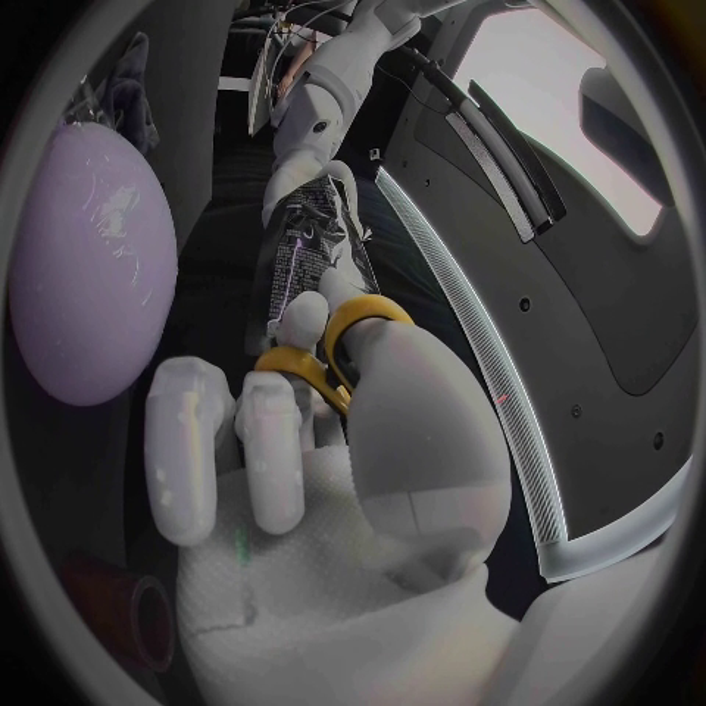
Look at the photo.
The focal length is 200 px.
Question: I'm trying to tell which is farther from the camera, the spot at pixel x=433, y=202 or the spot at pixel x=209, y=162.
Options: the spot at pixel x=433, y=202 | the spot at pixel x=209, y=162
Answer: the spot at pixel x=433, y=202

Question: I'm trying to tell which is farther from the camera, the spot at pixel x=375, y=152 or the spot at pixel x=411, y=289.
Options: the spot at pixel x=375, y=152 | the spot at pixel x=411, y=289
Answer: the spot at pixel x=375, y=152

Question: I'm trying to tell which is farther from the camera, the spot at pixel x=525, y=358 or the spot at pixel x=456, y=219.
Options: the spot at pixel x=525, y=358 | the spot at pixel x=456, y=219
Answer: the spot at pixel x=456, y=219

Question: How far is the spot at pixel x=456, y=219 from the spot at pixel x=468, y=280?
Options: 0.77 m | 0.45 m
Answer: 0.45 m

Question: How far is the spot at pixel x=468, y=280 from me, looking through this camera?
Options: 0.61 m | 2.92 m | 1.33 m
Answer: 1.33 m

